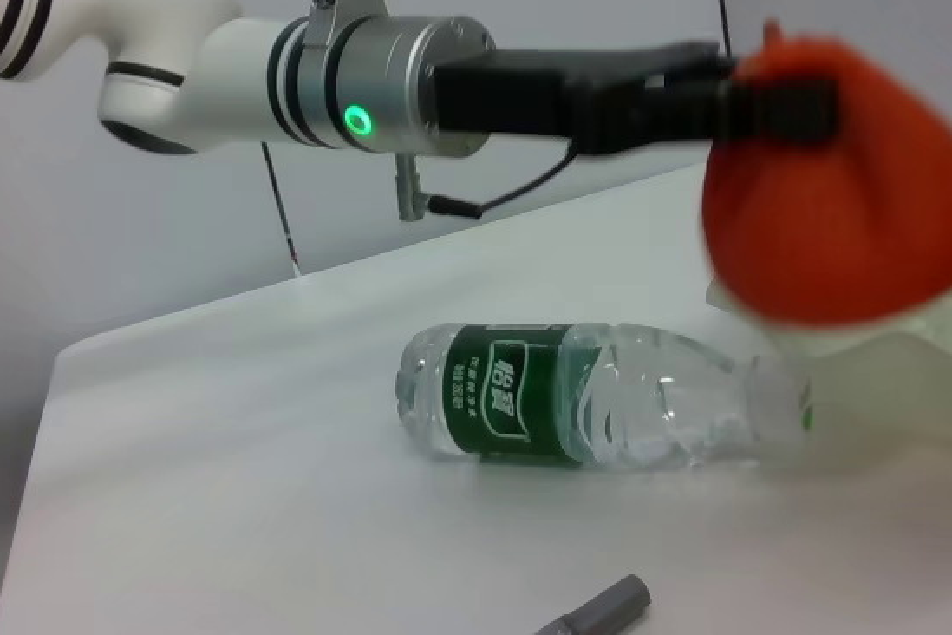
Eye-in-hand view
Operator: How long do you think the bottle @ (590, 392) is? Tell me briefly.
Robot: Around 0.181 m, longest side.
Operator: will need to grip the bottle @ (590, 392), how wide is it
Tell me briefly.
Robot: The bottle @ (590, 392): about 0.060 m.
